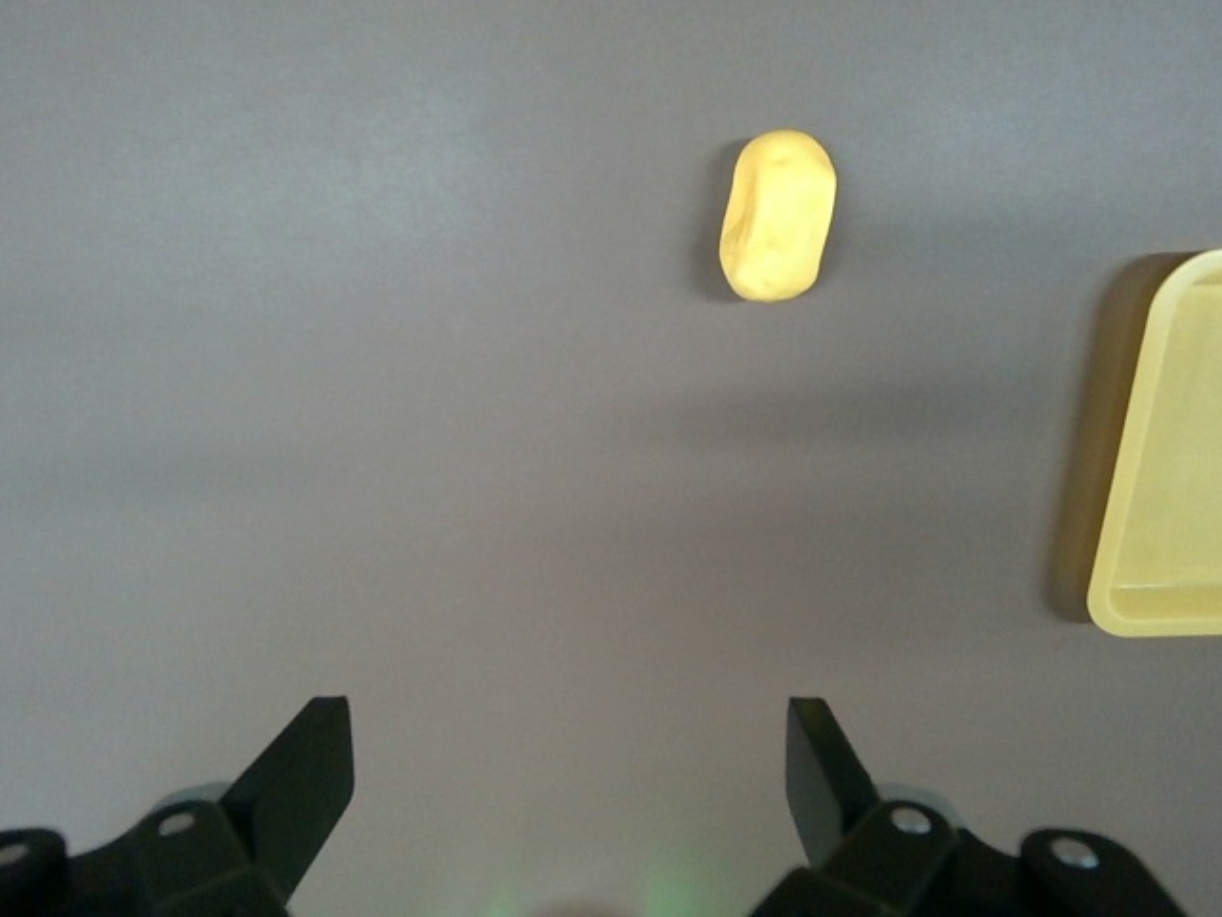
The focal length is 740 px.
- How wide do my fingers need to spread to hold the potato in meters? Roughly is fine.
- around 0.05 metres
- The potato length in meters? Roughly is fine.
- around 0.09 metres
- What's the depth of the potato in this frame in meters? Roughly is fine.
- around 0.38 metres
